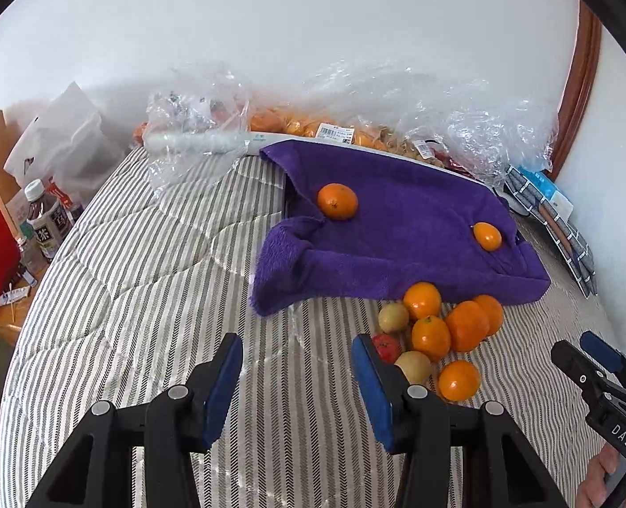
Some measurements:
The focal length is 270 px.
Operator: If I'm looking through this camera, how far away is the surface at [303, 331] (m)?
Robot: 0.191 m
Operator: What is the distance between the camera and the surface at [400, 363] (m)?
Robot: 0.166 m
Operator: Find the distance between the surface at [478, 300] and the camera. (Unit: m)
Robot: 0.210 m
Operator: Which is at less depth: the surface at [99, 351] or the surface at [169, 79]?
Robot: the surface at [99, 351]
Operator: Roughly how far is the surface at [169, 79] from the surface at [99, 351] in the actual scene (m)?
Robot: 0.479 m
